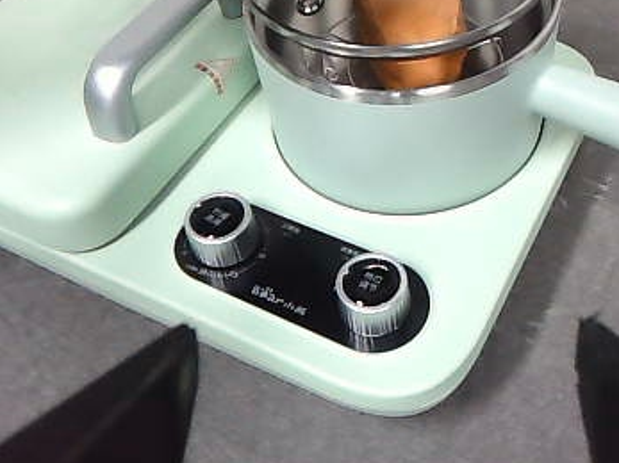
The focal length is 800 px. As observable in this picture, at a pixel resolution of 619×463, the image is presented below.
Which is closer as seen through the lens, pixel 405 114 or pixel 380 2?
pixel 405 114

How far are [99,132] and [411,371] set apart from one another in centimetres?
19.6

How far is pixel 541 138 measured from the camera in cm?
42.6

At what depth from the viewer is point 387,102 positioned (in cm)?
34.5

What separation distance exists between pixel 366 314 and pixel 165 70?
180 millimetres

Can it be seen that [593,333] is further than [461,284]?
No

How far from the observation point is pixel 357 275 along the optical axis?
1.210 ft

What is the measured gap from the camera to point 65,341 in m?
0.46

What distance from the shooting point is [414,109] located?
34.6cm

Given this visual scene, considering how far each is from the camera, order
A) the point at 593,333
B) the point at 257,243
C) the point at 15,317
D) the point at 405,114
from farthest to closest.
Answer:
the point at 15,317 > the point at 257,243 > the point at 405,114 > the point at 593,333

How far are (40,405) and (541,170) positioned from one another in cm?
28.4

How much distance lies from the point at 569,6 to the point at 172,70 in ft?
1.01

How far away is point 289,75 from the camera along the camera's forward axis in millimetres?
362

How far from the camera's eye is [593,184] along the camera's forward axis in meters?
0.47

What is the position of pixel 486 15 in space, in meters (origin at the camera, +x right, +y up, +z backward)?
(0.093, 0.114, -0.411)

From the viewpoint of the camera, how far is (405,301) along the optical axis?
364 mm

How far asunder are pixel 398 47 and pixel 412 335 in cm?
13.1

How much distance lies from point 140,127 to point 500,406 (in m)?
0.23

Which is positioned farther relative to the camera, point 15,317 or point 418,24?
point 15,317

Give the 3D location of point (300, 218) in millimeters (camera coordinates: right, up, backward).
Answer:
(-5, 7, -415)

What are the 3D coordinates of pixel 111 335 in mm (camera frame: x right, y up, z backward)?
(-106, -55, -454)

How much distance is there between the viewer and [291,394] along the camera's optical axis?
1.373 ft

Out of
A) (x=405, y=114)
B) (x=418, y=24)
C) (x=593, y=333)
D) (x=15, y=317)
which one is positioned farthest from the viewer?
(x=15, y=317)
